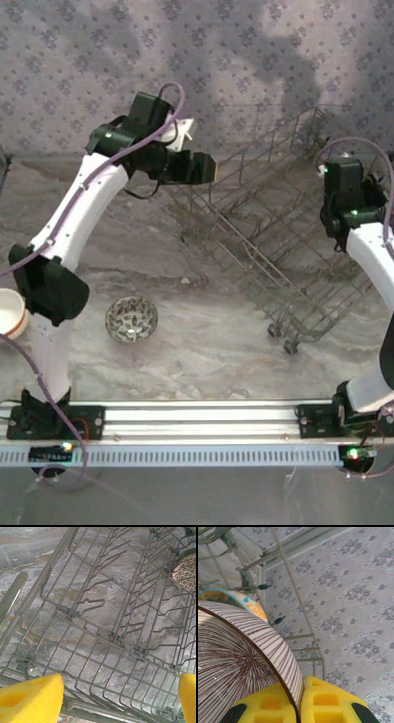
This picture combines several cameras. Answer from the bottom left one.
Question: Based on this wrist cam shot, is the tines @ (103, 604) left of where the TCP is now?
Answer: Yes.

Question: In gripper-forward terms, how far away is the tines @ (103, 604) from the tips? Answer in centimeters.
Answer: 29.2 centimeters.

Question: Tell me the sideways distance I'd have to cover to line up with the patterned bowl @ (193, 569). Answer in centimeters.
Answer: Right 19.5 centimeters.

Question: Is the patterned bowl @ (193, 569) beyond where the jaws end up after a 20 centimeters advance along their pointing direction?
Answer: Yes.

